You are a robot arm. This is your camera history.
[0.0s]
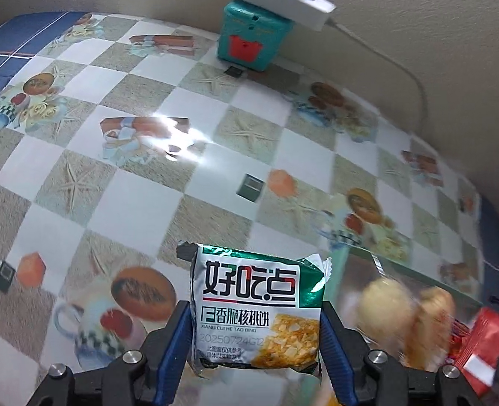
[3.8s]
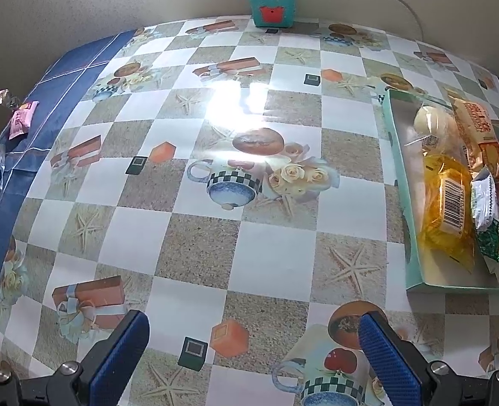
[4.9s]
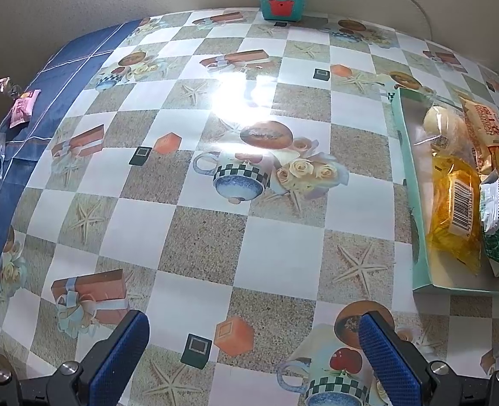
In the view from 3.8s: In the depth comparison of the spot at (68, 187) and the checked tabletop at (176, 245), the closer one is the checked tabletop at (176, 245).
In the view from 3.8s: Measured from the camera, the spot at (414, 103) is 26.2 centimetres away.
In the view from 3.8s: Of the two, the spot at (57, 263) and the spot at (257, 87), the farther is the spot at (257, 87).
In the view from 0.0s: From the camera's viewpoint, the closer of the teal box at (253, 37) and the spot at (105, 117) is the spot at (105, 117).
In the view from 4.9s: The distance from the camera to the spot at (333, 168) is 24.1 centimetres.
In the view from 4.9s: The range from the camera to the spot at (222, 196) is 23.5 centimetres.
